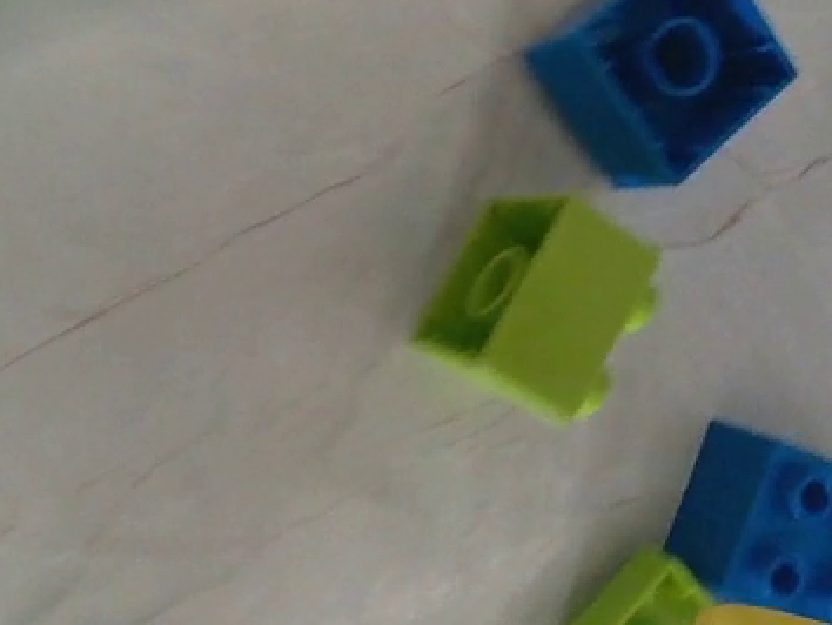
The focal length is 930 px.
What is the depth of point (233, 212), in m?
0.159
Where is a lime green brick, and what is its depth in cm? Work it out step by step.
Position in the image: (544, 287)
Opposite edges: (495, 388), (595, 215)
Size in the image = √((595 − 495)² + (388 − 215)²) = 200 px
Physical size ≈ 3.1 cm
Distance = focal length × physical size / size in the image = 930 × 3.1 / 200 = 14.4 cm
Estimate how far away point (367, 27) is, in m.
0.162
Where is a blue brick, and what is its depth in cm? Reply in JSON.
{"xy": [663, 64], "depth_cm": 15.7}
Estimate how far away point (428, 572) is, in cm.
17.5
